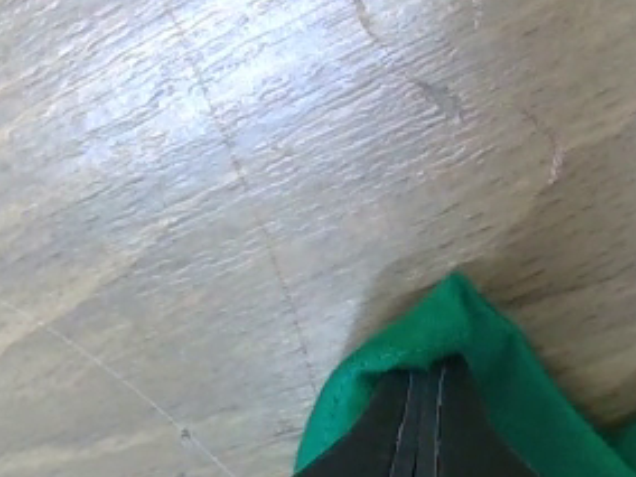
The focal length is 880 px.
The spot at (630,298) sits 134 mm from the camera.
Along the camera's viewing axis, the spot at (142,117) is 147 mm out.
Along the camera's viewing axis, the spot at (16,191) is 159 mm out.
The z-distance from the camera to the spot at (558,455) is 139 mm.
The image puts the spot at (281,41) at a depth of 134 mm.
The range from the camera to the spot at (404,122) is 134 mm.
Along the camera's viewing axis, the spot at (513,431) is 141 mm out.
